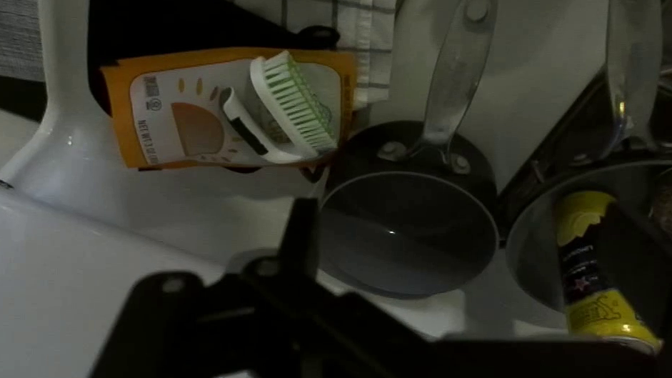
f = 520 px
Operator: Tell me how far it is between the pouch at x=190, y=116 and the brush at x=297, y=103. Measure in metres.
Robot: 0.085 m
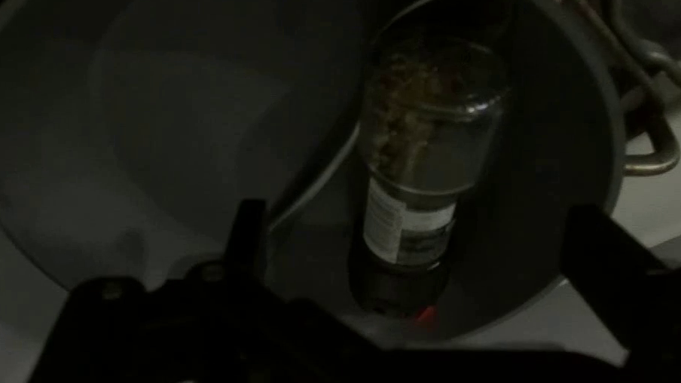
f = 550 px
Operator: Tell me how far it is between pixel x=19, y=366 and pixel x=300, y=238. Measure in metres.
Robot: 0.169 m
